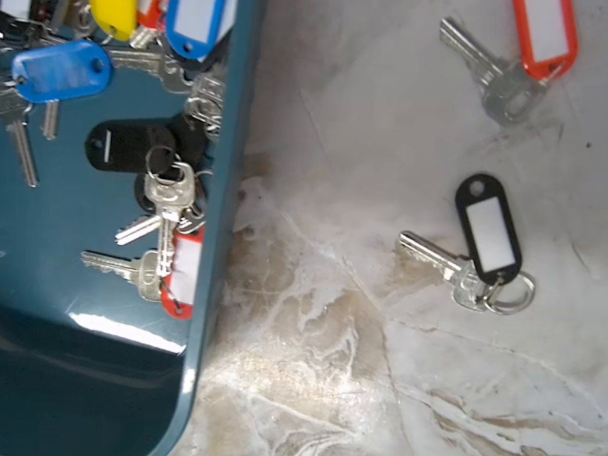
Query: Is it more than 3.4 inches from the camera to pixel x=511, y=316? Write 1 for yes and 0 for no.
Result: 1
Query: Distance of pixel x=548, y=102 from the lens? Measure in inches. A rough figure will do. Spell it out.
Result: eight inches
Query: Could you work out the distance between pixel x=447, y=144 and pixel x=543, y=310? Measure in inches. A rough figure will do. Spell it out.
Result: three inches
Query: What's the camera depth reading for pixel x=148, y=116? Measure in inches. A rough figure will do. Spell it out.
Result: nine inches
Query: In this picture, how far from the camera is pixel x=447, y=144? Measure in inches. A rough figure will do. Spell it out.
Result: eight inches
Query: What depth does the camera see pixel x=543, y=310 at? Measure in inches. A rough figure will do. Spell it out.
Result: eight inches
Query: What's the depth to pixel x=393, y=443? Measure in inches. A rough figure will do. Spell it out.
Result: nine inches
Query: Please tell me the depth of pixel x=474, y=425 as seen from the camera. Measure in inches. A rough figure will do. Spell it out.
Result: eight inches
